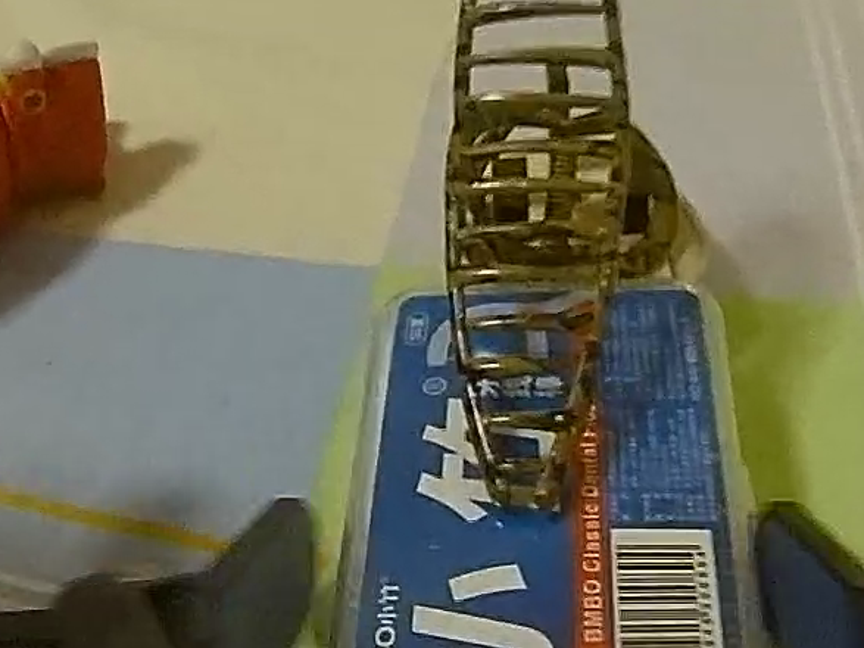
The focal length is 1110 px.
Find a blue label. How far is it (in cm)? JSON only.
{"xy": [595, 619], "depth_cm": 13.1}
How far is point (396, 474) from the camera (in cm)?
14.9
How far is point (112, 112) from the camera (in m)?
0.274
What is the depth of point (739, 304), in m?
0.213
